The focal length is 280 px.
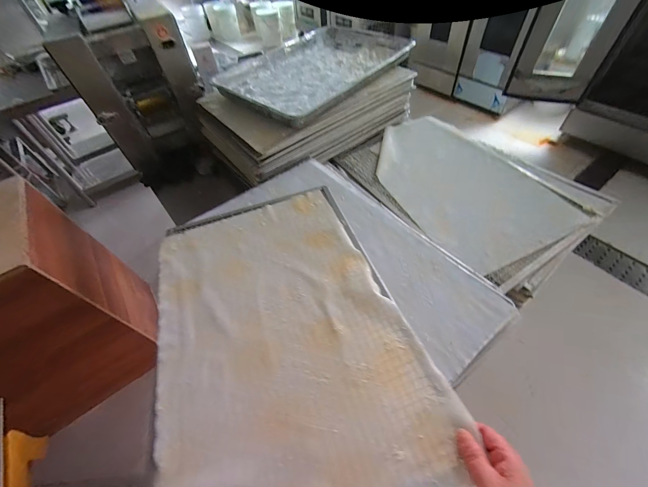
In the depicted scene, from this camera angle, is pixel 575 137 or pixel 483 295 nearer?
pixel 483 295

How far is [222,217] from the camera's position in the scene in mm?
669

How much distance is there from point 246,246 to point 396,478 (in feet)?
1.50

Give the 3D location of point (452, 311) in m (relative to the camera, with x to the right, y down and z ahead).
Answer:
(0.223, 0.117, 0.486)

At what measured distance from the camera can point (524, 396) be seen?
3.758 feet

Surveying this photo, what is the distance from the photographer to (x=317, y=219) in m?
0.63

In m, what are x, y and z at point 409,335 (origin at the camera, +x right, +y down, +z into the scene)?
(0.129, 0.138, 0.422)

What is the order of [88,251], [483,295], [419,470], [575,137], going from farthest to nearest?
[575,137] → [88,251] → [483,295] → [419,470]

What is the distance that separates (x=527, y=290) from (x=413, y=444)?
0.43 meters

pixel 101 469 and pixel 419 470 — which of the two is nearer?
pixel 419 470

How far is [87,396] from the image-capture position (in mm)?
1182

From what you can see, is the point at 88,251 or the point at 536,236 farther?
the point at 88,251

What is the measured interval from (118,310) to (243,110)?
96.3 cm

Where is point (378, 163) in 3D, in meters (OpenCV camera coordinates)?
(0.168, -0.246, 0.864)

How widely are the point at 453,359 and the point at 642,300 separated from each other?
58.88 inches

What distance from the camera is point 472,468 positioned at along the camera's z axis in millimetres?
305

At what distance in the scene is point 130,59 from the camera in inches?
32.08

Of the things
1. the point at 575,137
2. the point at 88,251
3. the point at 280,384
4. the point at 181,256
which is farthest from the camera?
the point at 575,137

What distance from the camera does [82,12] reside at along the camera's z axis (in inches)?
30.22

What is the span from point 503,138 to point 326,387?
8.368 feet

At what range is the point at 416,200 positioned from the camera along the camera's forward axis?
2.481ft

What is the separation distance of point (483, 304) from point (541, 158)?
7.190 feet

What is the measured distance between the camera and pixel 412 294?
0.52 meters
